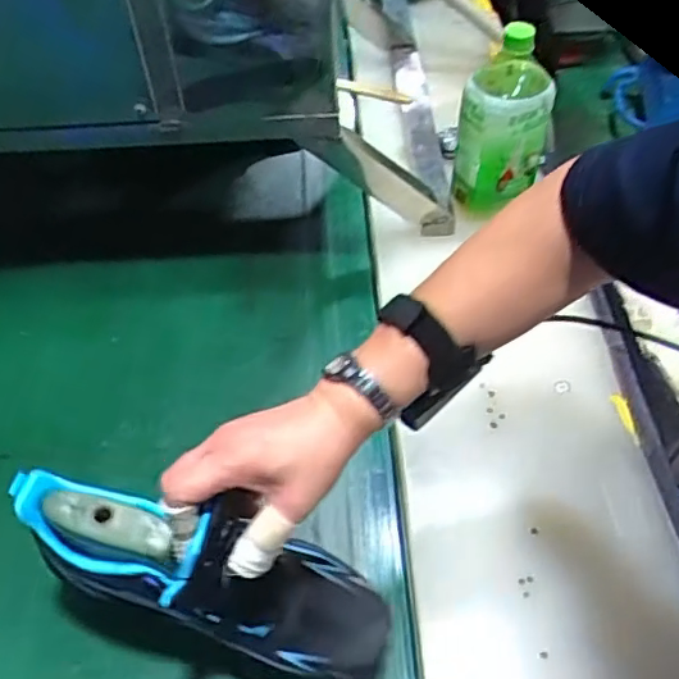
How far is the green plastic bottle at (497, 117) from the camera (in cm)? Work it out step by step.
Edge pixels: (514, 21), (496, 211)
Physical size ≈ 20.8 cm
Size in the image = sqrt((514 - 496)^2 + (211 - 21)^2) = 191 px
Focal length ≈ 720 px
Depth = focal length * physical size / size in the image = 720 * 20.8 / 191 = 78.4 cm
